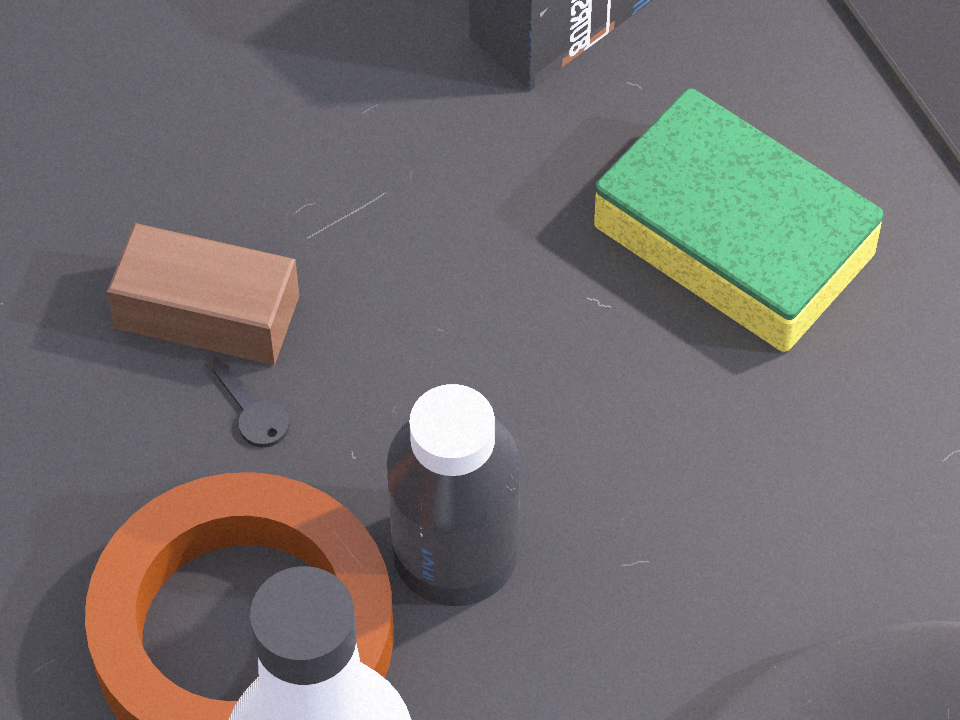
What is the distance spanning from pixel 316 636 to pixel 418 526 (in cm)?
21.5

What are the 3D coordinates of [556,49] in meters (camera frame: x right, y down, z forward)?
(0.032, -0.130, 1.199)

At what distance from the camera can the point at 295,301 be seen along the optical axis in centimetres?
115.0

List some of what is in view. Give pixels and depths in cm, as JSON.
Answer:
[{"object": "bottle", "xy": [454, 498], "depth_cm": 102.1}, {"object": "key", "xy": [254, 411], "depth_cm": 112.5}]

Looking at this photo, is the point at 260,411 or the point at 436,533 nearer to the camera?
the point at 436,533

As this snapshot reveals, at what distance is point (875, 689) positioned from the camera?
3.454 feet

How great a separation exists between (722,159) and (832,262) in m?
0.064

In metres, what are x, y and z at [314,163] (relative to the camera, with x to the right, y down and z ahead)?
(-0.069, -0.081, 1.190)

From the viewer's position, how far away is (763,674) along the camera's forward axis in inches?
41.41

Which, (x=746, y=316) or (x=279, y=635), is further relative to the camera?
(x=746, y=316)

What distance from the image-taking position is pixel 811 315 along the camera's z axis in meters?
1.137

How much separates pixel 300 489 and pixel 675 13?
11.35 inches

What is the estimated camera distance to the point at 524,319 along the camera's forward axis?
1.150m

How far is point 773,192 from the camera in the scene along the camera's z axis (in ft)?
3.753

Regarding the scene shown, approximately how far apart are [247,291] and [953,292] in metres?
0.283

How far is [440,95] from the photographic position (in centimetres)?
120.7

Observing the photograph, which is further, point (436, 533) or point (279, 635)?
point (436, 533)

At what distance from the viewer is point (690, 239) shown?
113.3 centimetres
